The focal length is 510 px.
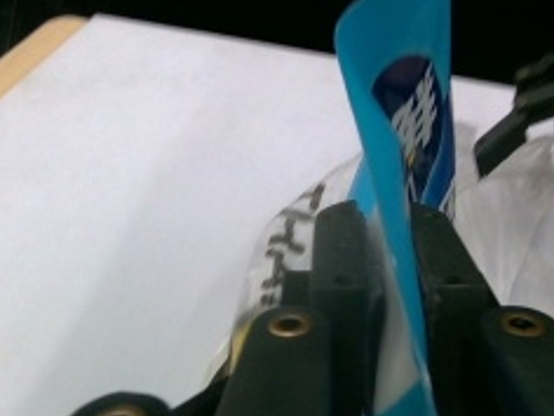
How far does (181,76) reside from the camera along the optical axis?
0.505 meters

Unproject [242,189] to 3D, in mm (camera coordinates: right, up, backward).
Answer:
(-26, 15, -409)

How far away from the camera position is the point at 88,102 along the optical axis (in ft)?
1.594

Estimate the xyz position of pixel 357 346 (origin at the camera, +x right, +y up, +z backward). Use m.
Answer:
(0.012, -0.021, -0.075)

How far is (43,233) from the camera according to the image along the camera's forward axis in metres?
0.390

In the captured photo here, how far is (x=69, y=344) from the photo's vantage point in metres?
0.332

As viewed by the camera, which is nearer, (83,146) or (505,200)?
(505,200)

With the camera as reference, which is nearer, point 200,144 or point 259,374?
point 259,374

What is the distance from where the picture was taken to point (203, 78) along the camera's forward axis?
50.2 cm

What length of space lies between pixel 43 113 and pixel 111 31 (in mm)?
137

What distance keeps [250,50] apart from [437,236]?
1.553 ft

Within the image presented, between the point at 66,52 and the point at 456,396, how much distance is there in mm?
553

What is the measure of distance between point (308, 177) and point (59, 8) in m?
1.310

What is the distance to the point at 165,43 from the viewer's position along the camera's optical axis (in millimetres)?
543

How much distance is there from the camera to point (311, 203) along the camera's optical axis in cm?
29.5

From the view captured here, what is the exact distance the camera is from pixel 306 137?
0.444m

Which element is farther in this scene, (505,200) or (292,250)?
(505,200)

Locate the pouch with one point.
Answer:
(407, 106)
